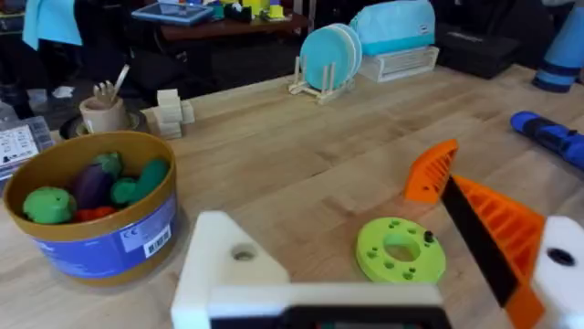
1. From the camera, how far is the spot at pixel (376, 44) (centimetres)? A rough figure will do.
71 cm
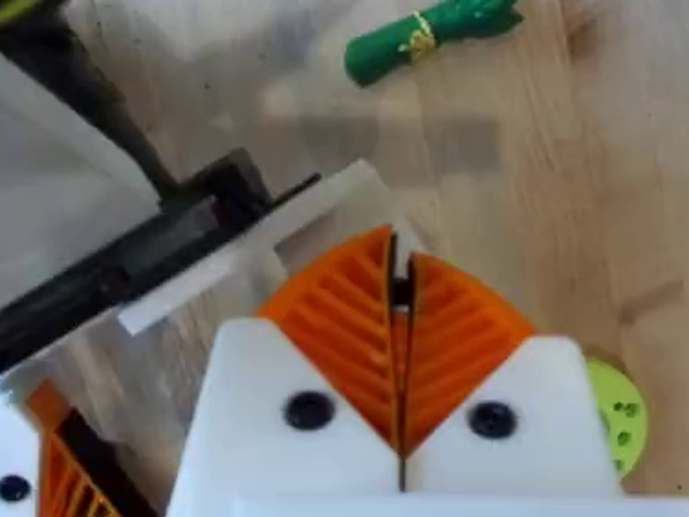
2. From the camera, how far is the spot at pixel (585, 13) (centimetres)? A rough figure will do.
37 cm
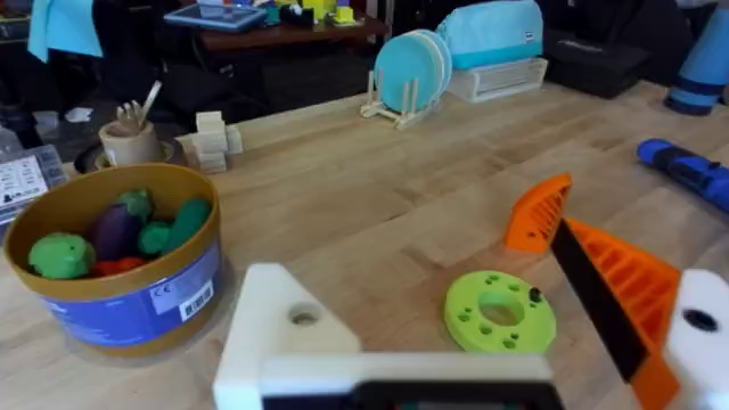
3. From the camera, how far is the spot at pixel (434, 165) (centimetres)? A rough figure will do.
56 cm
